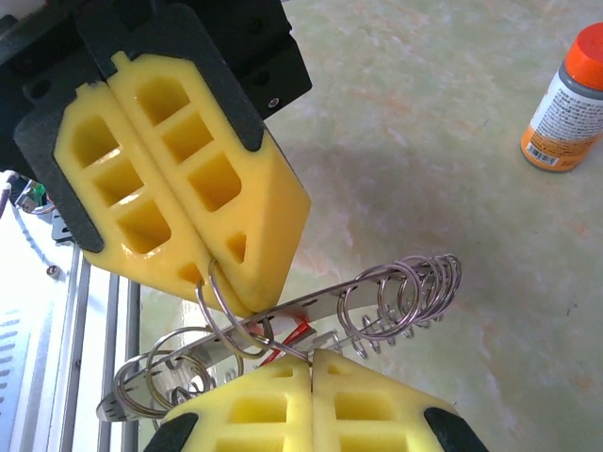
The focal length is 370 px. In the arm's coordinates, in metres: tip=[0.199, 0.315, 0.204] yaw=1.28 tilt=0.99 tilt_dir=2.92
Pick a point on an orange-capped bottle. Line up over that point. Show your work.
Orange-capped bottle: at (563, 129)
Spot straight below the gripper: (342, 422)
Offset right in the picture ≈ 0.190 m
Offset up in the picture ≈ 0.194 m
Picture right, in the arm's axes = (cos(yaw), sin(yaw)) = (cos(1.28), sin(1.28)) = (0.287, 0.958)
Picture up, in the arm's axes = (-sin(yaw), cos(yaw)) = (-0.958, 0.287)
Move = offset right × picture right + offset up × picture up = 0.190 × (0.287, 0.958) + 0.194 × (-0.958, 0.287) = (-0.131, 0.238) m
Target = tip + move = (0.199, 0.315) + (-0.131, 0.238) = (0.068, 0.553) m
Distance to move = √((-0.131)² + 0.238²) = 0.272 m
Lined up already (within 0.02 m)? 0.272 ≥ 0.02, so no
